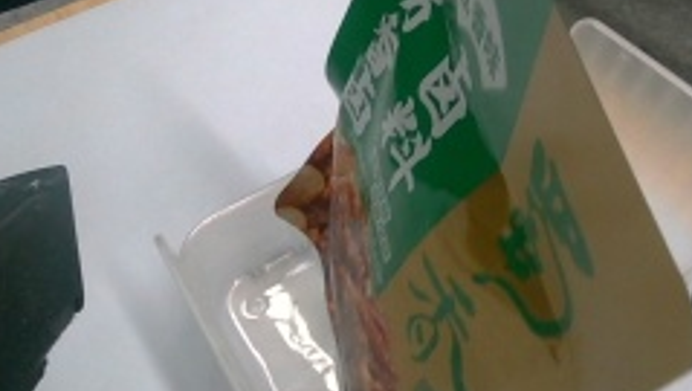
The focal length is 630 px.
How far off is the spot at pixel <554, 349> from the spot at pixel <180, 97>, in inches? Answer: Around 12.7in.
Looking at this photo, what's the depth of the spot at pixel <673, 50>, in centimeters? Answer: Around 137.7cm.
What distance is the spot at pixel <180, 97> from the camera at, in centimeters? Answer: Around 40.0cm.
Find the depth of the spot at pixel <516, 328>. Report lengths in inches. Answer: Around 5.6in.
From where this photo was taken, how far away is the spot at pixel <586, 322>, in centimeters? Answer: Around 11.5cm.
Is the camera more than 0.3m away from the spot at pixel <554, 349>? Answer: No.
